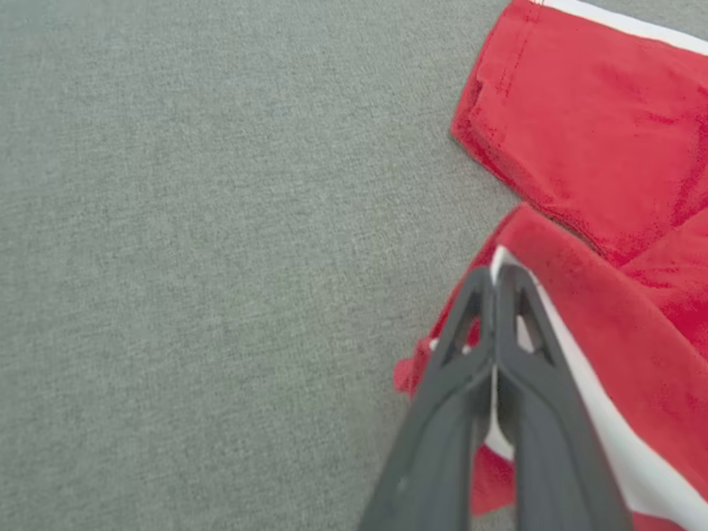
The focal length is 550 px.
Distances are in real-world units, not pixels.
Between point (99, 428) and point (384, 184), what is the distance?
12.9cm

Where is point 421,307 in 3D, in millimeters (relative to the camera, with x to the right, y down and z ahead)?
(25, 16, 209)

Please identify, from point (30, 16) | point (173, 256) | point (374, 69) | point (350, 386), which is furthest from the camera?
point (30, 16)

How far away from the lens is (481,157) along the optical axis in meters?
0.23

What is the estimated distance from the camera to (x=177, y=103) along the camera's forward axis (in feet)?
0.85

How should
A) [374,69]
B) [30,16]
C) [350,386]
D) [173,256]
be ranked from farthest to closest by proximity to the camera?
[30,16], [374,69], [173,256], [350,386]

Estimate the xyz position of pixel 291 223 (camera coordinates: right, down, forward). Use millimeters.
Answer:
(-24, -17, 228)

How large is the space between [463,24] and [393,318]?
0.541 feet

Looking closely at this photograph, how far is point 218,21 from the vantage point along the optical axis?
28.6 centimetres

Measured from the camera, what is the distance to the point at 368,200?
23.0cm

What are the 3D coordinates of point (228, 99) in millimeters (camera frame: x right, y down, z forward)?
(-55, -74, 260)

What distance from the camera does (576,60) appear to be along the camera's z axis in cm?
25.9

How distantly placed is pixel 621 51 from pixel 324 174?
0.17m

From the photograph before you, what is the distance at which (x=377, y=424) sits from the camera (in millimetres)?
195

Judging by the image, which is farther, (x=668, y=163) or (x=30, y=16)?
(x=30, y=16)

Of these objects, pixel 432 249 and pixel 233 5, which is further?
pixel 233 5

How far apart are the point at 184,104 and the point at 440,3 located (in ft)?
0.45

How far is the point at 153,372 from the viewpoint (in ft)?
0.69

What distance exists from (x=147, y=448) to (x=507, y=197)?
157 millimetres

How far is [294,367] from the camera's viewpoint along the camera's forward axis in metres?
0.20

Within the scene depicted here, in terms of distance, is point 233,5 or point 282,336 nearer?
point 282,336

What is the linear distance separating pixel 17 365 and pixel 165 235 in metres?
0.06

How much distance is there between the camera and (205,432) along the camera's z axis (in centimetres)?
19.9
